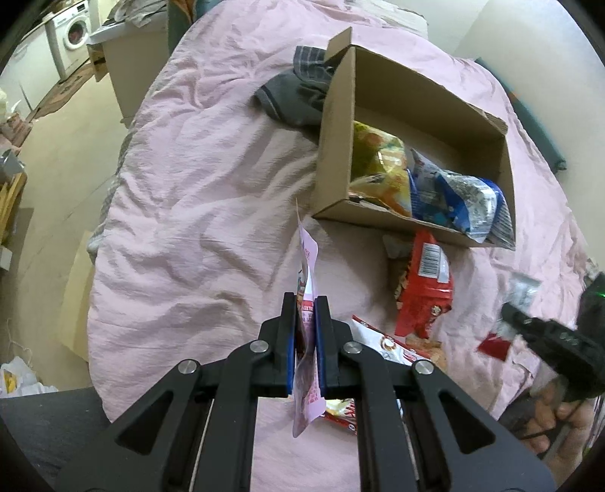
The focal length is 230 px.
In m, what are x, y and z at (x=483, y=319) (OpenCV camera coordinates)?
(0.263, 0.112, 0.252)

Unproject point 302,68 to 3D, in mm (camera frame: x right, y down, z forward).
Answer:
(-3, -300, 320)

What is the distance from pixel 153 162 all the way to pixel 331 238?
0.229 meters

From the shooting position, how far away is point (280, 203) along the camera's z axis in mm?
244

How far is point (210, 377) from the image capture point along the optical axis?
0.060 metres

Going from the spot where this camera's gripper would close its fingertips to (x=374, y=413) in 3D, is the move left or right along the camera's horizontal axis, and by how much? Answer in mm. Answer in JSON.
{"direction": "right", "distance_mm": 17}

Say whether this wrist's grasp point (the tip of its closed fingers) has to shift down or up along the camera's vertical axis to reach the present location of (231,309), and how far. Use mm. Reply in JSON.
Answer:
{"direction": "down", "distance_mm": 24}

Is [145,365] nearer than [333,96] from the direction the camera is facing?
Yes

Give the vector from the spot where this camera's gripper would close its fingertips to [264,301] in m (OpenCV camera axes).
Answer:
(-0.035, 0.018, 0.071)

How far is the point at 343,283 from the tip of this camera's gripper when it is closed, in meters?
0.107

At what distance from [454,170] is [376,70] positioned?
21.7 cm

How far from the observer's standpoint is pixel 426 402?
0.044 m

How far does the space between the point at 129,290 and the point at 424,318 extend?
278mm

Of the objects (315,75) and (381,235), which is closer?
(381,235)

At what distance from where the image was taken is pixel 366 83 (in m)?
0.229

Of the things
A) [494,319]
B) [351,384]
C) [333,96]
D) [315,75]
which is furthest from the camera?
[315,75]

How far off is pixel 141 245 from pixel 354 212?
19.7 cm

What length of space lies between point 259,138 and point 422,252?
231 mm

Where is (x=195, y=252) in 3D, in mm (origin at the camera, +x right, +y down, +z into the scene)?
(-99, 8, 197)

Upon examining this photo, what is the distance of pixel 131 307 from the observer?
0.510ft

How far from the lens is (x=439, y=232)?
8.35 inches

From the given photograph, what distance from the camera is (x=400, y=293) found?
0.712 ft

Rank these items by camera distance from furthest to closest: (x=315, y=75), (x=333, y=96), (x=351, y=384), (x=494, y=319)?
(x=315, y=75), (x=494, y=319), (x=333, y=96), (x=351, y=384)

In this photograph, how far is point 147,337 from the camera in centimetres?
15.3

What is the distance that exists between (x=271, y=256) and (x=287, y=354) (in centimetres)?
15.1

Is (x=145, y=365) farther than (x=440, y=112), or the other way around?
(x=440, y=112)

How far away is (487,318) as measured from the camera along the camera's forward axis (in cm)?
25.2
